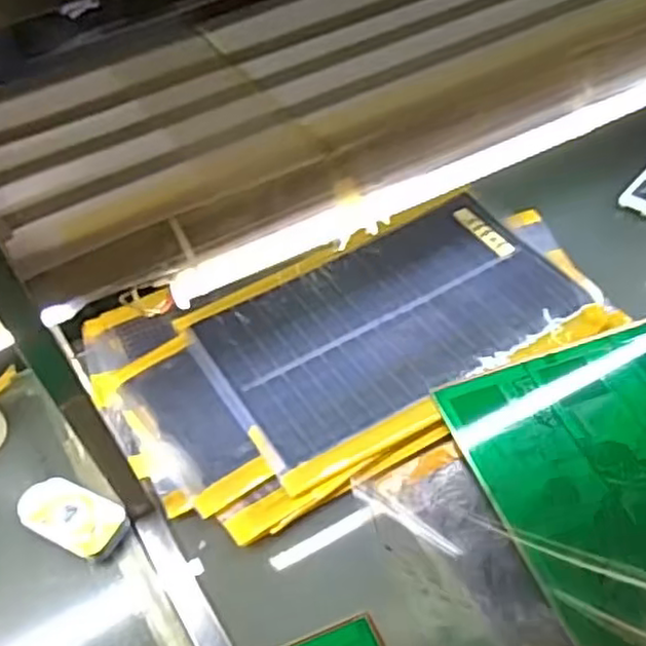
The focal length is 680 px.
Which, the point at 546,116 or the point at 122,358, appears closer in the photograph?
the point at 546,116

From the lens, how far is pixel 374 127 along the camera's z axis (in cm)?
62.4

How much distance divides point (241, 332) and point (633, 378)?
1.578 ft

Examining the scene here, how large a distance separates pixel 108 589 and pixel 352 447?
11.82 inches

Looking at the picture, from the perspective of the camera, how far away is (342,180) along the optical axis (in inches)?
23.96

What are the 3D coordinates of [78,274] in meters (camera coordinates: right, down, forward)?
(-0.181, -0.030, 0.537)

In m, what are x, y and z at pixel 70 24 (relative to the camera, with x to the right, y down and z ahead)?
(-0.527, -0.598, 1.641)

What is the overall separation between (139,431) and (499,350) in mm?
444

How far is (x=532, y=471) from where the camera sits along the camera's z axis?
715mm

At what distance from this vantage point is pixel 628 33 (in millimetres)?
712

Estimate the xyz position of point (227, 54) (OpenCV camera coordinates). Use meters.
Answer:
(-0.092, -0.250, 0.753)

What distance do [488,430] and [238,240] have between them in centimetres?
55.4

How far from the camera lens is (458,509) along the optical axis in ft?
2.245

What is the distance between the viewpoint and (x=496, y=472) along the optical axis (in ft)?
2.363

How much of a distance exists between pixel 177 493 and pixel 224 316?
25.8cm

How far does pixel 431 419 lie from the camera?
77.4 centimetres

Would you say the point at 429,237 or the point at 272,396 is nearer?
the point at 272,396

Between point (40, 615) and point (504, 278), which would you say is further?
point (504, 278)

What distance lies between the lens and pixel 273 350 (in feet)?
2.848

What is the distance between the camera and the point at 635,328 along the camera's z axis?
33.00 inches

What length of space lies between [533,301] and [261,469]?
407mm

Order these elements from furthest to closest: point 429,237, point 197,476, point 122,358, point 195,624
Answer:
point 429,237 > point 122,358 > point 197,476 > point 195,624

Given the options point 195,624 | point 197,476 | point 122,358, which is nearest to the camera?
point 195,624
